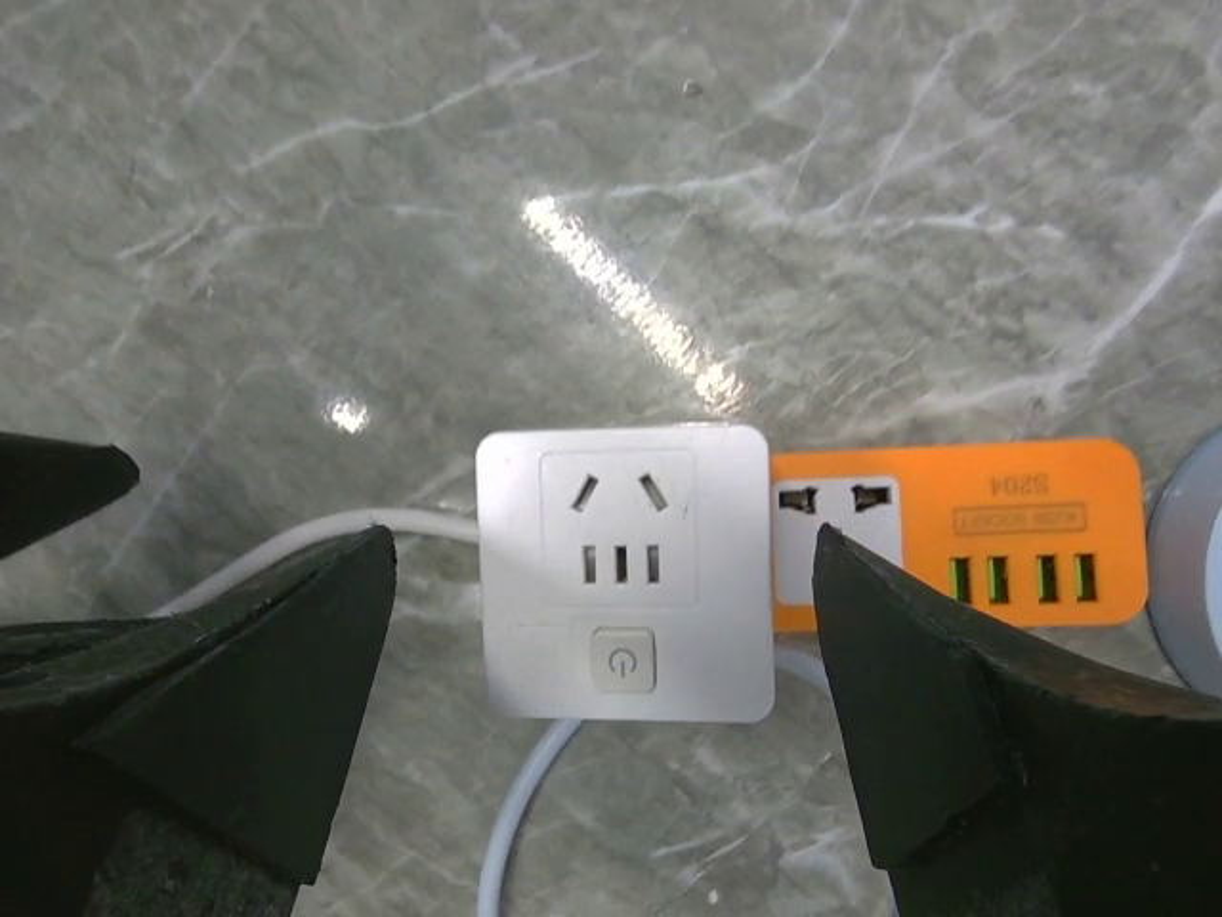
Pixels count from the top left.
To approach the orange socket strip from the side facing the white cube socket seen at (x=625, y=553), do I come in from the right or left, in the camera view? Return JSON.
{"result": "left"}

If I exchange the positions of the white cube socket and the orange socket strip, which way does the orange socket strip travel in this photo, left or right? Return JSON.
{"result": "left"}

